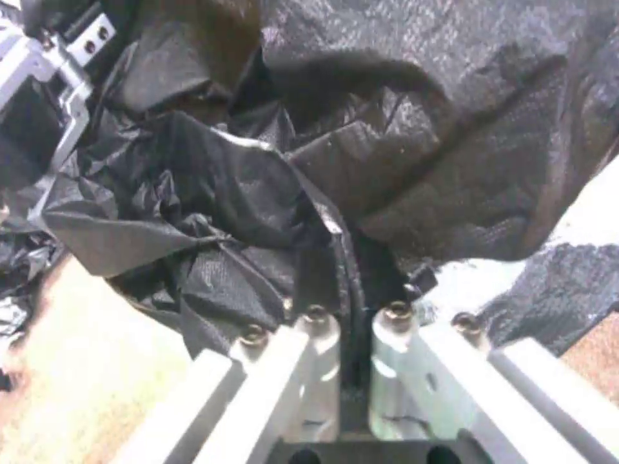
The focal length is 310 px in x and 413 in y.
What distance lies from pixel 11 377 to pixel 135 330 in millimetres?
312

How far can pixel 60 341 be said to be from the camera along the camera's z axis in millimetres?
735

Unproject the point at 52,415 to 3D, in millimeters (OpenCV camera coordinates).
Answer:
(-549, 294, 657)

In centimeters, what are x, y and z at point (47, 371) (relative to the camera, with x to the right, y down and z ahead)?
(-60.4, 24.0, 70.8)

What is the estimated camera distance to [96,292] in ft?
2.545

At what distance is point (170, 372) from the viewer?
25.23 inches

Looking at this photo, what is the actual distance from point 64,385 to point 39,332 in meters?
0.157

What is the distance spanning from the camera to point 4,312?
2.531ft

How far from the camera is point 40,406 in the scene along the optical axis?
0.675 meters

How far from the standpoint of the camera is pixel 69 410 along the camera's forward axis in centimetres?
65.2

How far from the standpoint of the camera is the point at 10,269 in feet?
2.587

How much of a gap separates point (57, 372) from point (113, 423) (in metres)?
0.204

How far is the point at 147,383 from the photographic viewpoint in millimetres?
641

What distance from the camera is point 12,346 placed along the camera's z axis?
75.4cm

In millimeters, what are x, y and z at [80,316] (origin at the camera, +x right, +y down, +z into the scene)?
(-562, 155, 754)
